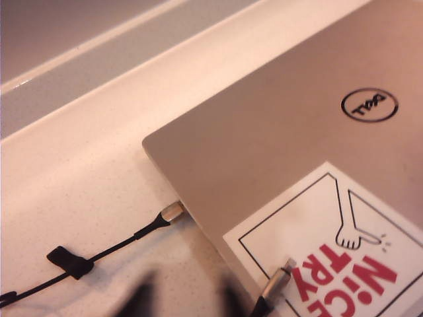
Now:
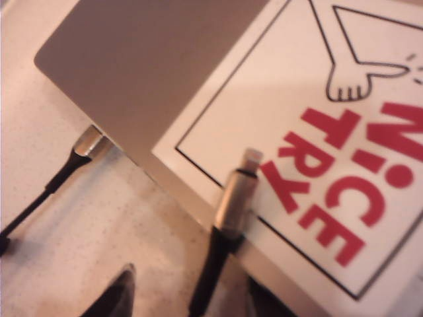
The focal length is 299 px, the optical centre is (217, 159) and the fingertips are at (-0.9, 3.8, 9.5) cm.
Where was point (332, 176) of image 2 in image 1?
[331, 287]
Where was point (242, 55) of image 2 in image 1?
[291, 197]
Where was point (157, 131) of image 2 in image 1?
[228, 224]
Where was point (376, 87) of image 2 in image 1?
[362, 245]
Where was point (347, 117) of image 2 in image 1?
[344, 257]
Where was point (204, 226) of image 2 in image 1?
[250, 295]
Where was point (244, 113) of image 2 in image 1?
[286, 233]
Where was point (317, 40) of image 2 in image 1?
[336, 206]
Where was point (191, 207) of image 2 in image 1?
[243, 281]
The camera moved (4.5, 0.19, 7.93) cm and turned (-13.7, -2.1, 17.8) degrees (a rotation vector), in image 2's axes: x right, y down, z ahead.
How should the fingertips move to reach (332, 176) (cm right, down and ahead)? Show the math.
In image 1: (331, 287)
Lens distortion: small
With the camera's turn undone = (331, 287) rotated by (13.7, 2.1, -17.8) degrees = (359, 171)
Parallax in x = 359 − 332 = 27 px
Pixels from centre = 359 − 217 = 142 px
Depth = (focal length × move right − pixels from centre × move ahead) / parallax = (299 × 4.5 − 142 × 7.93) / 27 = (1345.5 − 1126.06) / 27 = 219.44 / 27 = 8.1 cm
Right of the camera = (x − centre x) × depth / focal length = (332 − 217) × 8.1 / 299 = 3.1 cm
Down from the camera = (y − centre y) × depth / focal length = (176 − 159) × 8.1 / 299 = 0.5 cm
Offset = (right, down, depth) − fingertips = (3.1, 0.5, 8.1) − (-0.9, 3.8, 9.5) = (4.0, -3.3, -1.4) cm
Is that point where the fingertips would close? no
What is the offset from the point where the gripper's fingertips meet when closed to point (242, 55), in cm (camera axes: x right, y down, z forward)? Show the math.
In image 1: (291, 197)
Lens distortion: small
With the camera's turn undone = (291, 197) rotated by (13.7, 2.1, -17.8) degrees = (300, 100)
Parallax in x = 300 − 242 = 58 px
Pixels from centre = 300 − 217 = 83 px
Depth = (focal length × move right − pixels from centre × move ahead) / parallax = (299 × 4.5 − 83 × 7.93) / 58 = (1345.5 − 658.19) / 58 = 687.31 / 58 = 11.9 cm
Right of the camera = (x − centre x) × depth / focal length = (242 − 217) × 11.9 / 299 = 1.0 cm
Down from the camera = (y − centre y) × depth / focal length = (55 − 159) × 11.9 / 299 = -4.1 cm
Offset = (right, down, depth) − fingertips = (1.0, -4.1, 11.9) − (-0.9, 3.8, 9.5) = (1.9, -7.9, 2.4) cm
Is that point where the fingertips would close? no
